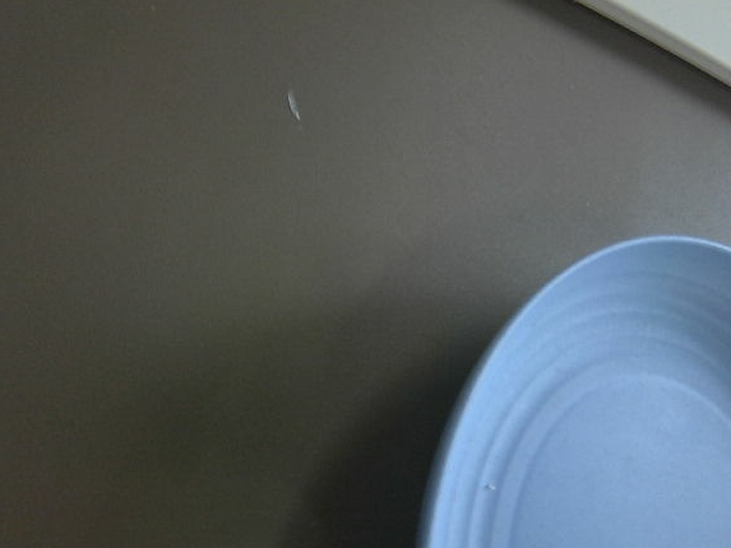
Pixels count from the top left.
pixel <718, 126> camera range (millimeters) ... 285
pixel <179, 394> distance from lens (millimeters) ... 174
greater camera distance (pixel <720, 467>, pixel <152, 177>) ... pixel <720, 467>
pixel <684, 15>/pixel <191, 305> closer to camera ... pixel <191, 305>
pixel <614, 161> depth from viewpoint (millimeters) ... 256
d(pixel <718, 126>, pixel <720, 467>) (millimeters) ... 163
